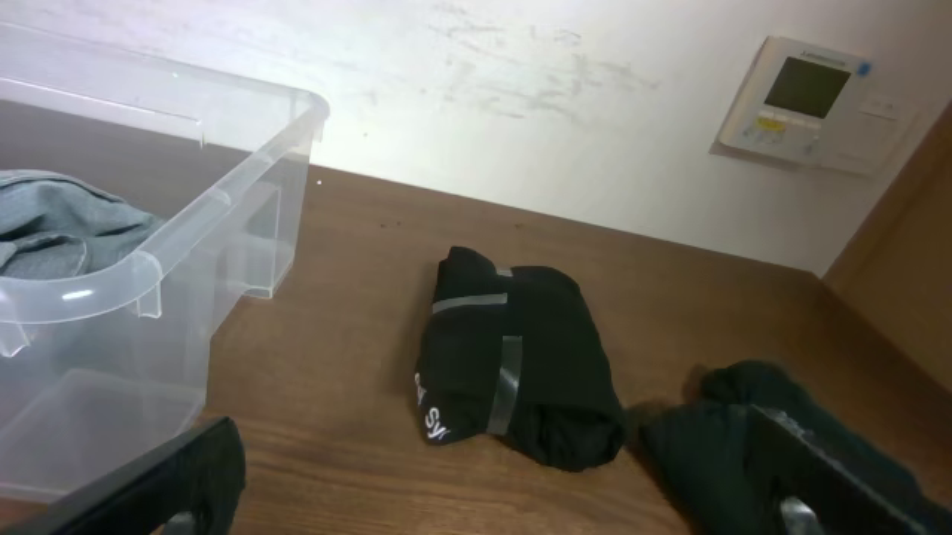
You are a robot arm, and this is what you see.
1. In which direction, left or right, would the container at pixel (183,135) travel across the frame if it were brought toward the middle?
right
2. Where would the container at pixel (183,135) land, bottom or top, once the image is given a quarter-turn counterclockwise?
bottom
